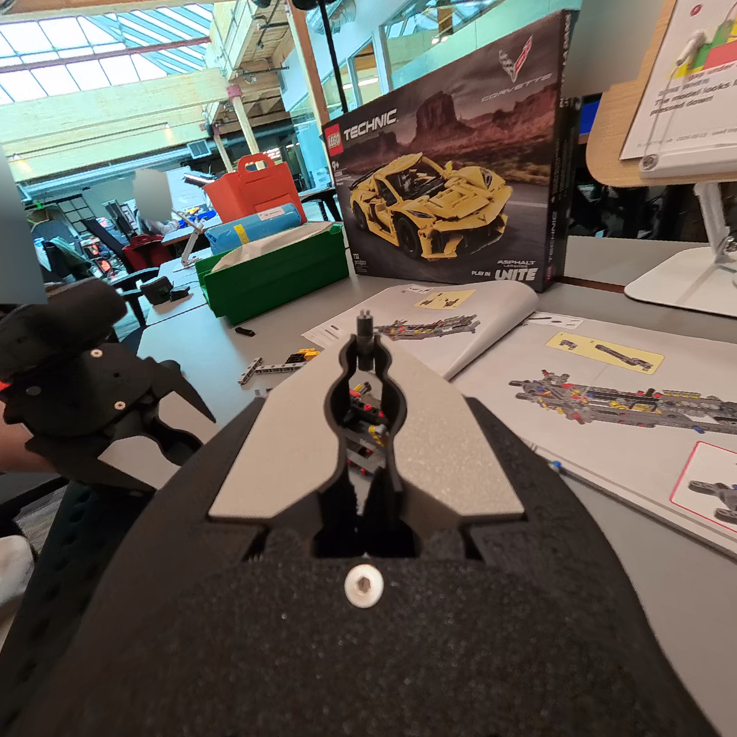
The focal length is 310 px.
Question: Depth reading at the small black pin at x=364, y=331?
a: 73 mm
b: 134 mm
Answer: b

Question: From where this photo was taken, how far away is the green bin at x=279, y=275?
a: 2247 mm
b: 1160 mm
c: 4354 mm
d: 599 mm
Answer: d

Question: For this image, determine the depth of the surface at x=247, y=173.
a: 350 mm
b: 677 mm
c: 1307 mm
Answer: c

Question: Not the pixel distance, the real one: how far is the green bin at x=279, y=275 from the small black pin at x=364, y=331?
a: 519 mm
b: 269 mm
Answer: a

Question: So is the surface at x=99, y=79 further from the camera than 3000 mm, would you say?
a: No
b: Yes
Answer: b

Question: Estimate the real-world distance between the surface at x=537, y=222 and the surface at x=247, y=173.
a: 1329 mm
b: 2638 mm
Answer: a

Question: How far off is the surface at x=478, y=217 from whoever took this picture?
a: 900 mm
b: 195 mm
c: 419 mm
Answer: c

